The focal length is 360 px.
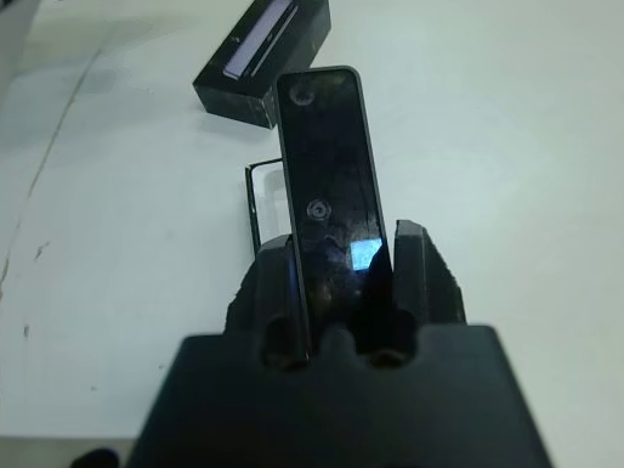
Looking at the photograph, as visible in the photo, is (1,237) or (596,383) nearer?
(596,383)

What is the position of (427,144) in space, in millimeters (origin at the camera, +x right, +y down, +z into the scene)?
(77, -60, 236)

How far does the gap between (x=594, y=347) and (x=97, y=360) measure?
0.257 meters

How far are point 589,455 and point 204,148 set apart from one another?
0.910 ft

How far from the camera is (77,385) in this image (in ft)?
0.647

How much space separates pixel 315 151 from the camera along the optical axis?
11.4cm

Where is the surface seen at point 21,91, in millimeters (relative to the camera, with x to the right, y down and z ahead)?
(-238, -116, 319)

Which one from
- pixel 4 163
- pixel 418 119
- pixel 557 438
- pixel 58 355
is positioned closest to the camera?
pixel 557 438

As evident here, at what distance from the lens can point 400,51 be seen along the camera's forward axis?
0.280 metres

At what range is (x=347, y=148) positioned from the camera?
0.113 m

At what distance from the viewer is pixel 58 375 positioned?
20.2cm

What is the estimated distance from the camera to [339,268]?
10.8 cm

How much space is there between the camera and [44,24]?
1.185ft

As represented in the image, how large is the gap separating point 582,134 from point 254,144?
21.7 centimetres

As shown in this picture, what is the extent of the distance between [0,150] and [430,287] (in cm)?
34.1

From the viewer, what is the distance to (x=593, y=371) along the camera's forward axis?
0.158m

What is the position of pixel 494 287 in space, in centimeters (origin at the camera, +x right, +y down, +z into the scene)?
(9.8, 2.9, 18.5)

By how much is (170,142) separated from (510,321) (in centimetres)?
24.7

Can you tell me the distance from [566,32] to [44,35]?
0.447 metres

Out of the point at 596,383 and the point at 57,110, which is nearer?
the point at 596,383

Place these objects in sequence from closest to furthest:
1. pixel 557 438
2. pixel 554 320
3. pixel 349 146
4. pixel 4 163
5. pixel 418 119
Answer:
1. pixel 349 146
2. pixel 557 438
3. pixel 554 320
4. pixel 418 119
5. pixel 4 163

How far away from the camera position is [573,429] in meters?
0.149
